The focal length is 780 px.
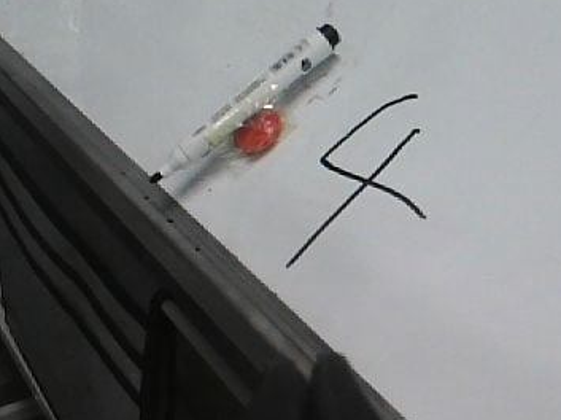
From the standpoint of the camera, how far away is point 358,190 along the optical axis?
14.92 inches

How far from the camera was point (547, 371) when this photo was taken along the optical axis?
287mm

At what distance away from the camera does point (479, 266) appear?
323 mm

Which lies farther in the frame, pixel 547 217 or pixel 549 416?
pixel 547 217

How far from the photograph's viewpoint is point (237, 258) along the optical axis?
398mm

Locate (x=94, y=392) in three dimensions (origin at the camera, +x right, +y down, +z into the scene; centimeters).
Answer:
(-16.7, 16.4, 71.2)

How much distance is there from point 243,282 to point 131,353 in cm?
24.7

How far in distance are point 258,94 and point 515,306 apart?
0.184 meters

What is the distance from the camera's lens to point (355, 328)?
34.0cm

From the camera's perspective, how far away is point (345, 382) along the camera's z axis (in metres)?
0.103

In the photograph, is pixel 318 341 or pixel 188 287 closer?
pixel 318 341

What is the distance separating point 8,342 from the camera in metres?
0.971

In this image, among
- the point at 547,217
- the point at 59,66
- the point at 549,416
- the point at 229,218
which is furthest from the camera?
the point at 59,66

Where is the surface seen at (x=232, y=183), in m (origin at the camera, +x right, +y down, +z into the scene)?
(-0.026, -0.014, 0.428)

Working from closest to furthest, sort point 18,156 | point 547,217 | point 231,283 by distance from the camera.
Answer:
point 547,217 < point 231,283 < point 18,156

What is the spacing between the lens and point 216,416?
0.498 meters

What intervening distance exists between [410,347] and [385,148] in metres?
0.107

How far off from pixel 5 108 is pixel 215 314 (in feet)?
1.430

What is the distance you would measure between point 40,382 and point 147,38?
1.630 ft

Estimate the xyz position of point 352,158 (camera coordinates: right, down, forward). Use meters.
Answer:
(0.036, -0.026, 0.391)

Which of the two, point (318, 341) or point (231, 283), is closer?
point (318, 341)

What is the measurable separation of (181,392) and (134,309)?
7.3cm

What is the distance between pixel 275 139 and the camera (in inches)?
16.83
